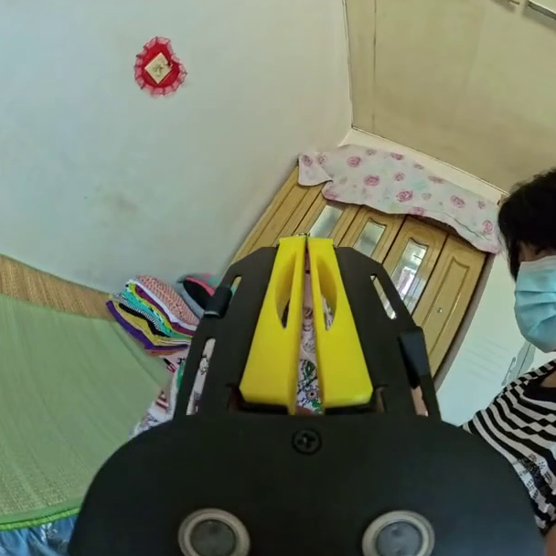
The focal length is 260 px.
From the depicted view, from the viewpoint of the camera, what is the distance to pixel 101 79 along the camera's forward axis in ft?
3.216

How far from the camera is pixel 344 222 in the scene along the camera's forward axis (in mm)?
2829

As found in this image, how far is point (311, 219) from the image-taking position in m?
2.879

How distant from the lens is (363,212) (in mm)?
2800

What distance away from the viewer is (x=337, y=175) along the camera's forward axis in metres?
2.857

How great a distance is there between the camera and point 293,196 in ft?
9.644

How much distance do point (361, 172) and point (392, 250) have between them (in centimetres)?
101.8

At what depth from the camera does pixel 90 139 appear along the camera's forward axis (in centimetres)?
117.7

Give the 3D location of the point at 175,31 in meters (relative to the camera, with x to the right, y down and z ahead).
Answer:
(-0.731, -1.539, 1.093)

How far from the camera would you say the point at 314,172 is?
291.2 centimetres

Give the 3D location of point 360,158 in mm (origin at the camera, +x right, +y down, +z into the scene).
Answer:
(1026, -1484, 2871)

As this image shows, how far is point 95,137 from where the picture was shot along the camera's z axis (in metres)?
1.194

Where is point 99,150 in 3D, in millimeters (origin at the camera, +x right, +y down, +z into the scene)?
(-1143, -744, 1263)
